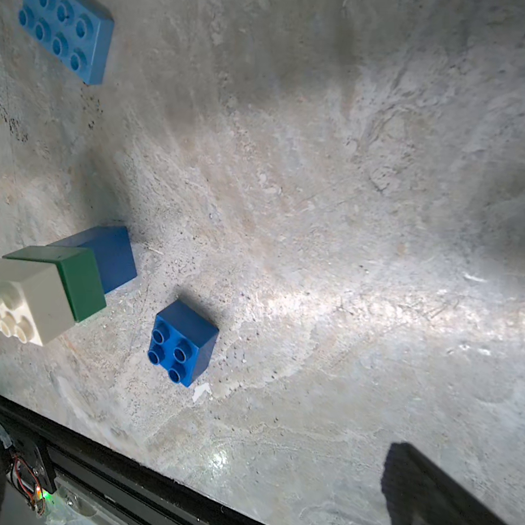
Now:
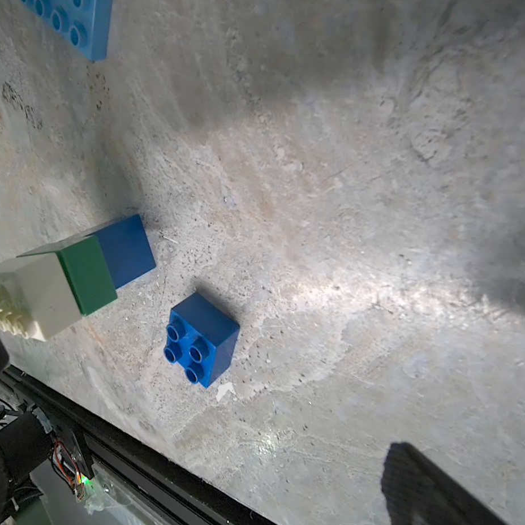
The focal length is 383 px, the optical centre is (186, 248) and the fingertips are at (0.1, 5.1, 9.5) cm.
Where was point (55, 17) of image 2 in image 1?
[56, 42]
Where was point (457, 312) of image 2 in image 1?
[404, 312]
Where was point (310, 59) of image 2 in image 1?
[290, 103]
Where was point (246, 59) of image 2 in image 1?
[235, 98]
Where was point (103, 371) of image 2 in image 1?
[75, 380]
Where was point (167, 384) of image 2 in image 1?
[143, 388]
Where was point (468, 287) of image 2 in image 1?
[412, 291]
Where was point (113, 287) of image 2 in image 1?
[103, 295]
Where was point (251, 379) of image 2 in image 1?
[227, 378]
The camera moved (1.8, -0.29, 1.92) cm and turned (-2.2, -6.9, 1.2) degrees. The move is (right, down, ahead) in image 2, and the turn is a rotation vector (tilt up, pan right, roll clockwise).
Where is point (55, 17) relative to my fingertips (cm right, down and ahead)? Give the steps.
Same point in image 1: (56, 42)
Lens distortion: small
With the camera's turn undone = (56, 42) rotated by (2.2, 6.9, -1.2) degrees = (99, 32)
Parallax in x = 99 - 55 = 44 px
Pixels from centre = 99 - 186 = -87 px
Depth = (focal length * move right - pixels from centre * move ahead) / parallax = (383 * 1.8 - (-87) * 1.92) / 44 = (689.4 - (-167.04)) / 44 = 856.44 / 44 = 19.5 cm
Right of the camera ~ -6.7 cm
Down from the camera ~ -11.0 cm
Offset = (right, down, depth) - fingertips = (-6.7, -11.0, 19.5) - (0.1, 5.1, 9.5) = (-6.8, -16.1, 10.0) cm
If I closed now, would that point be between the fingertips? no
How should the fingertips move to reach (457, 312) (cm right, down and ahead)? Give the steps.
Same point in image 1: (404, 312)
Lens distortion: small
With the camera's turn undone = (404, 312) rotated by (2.2, 6.9, -1.2) degrees = (470, 296)
Parallax in y = 296 - 312 = -16 px
Pixels from centre = 296 - 248 = 48 px
Depth = (focal length * move down - pixels from centre * move ahead) / parallax = (383 * (-0.29) - 48 * 1.92) / (-16) = (-111.07 - 92.16) / (-16) = -203.23 / (-16) = 12.7 cm
Right of the camera = (x - centre x) * depth / focal length = (457 - 186) * 12.7 / 383 = 9.0 cm
Down from the camera = (y - centre y) * depth / focal length = (312 - 248) * 12.7 / 383 = 2.1 cm
Offset = (right, down, depth) - fingertips = (9.0, 2.1, 12.7) - (0.1, 5.1, 9.5) = (8.9, -3.0, 3.2) cm
If I closed now, would that point be between the fingertips? no
